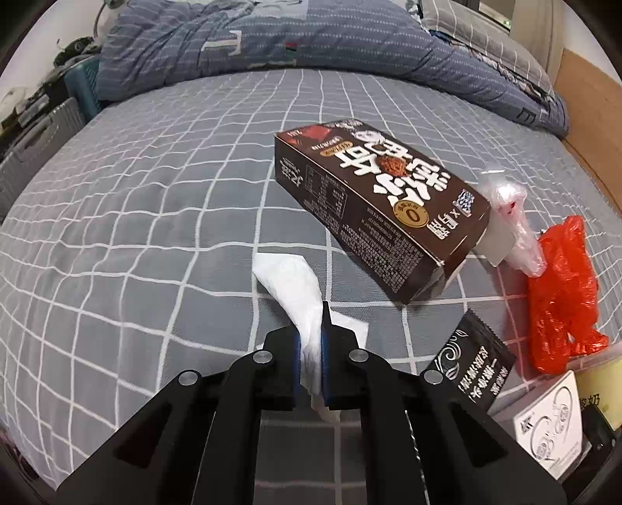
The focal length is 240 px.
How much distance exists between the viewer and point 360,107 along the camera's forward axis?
0.35 metres

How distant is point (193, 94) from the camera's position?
424 mm

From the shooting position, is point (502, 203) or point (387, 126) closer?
point (502, 203)

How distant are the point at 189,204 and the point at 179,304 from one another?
0.09 meters

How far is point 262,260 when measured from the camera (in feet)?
0.44

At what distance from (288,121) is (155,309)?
283mm

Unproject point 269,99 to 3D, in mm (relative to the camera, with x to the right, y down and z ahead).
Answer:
(-71, -286, 366)

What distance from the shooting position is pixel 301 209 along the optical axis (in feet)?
0.59

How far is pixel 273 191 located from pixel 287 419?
16.6 centimetres

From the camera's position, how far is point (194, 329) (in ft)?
0.40

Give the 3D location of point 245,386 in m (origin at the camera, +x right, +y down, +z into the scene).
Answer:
(-0.018, 0.038, 0.060)

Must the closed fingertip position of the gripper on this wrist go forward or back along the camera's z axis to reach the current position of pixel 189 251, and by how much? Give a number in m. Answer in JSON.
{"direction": "forward", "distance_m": 0.028}

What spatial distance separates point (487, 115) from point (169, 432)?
86.9cm

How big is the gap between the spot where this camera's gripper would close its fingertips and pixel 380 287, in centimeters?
5.1

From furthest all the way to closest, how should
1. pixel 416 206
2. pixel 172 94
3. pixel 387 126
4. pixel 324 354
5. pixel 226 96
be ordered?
pixel 172 94 → pixel 226 96 → pixel 387 126 → pixel 416 206 → pixel 324 354

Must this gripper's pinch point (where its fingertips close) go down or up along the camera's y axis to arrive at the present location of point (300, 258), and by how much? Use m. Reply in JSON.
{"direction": "up", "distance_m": 0.033}

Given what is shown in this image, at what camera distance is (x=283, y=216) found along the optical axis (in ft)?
0.58

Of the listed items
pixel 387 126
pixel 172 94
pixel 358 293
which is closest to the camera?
pixel 358 293

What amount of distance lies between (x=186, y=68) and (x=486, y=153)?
2.668 feet

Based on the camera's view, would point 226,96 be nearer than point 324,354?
No

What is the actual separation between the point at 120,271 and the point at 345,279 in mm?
168

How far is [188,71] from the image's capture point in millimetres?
505

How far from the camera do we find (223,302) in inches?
5.36

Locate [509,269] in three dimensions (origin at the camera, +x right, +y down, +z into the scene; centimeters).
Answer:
(17.8, 1.2, 15.7)

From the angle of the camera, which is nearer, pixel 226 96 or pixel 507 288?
pixel 507 288

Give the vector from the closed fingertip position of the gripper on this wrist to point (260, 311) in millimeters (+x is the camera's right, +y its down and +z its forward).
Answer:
(-28, -2, 4)

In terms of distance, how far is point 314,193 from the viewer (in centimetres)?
16.2
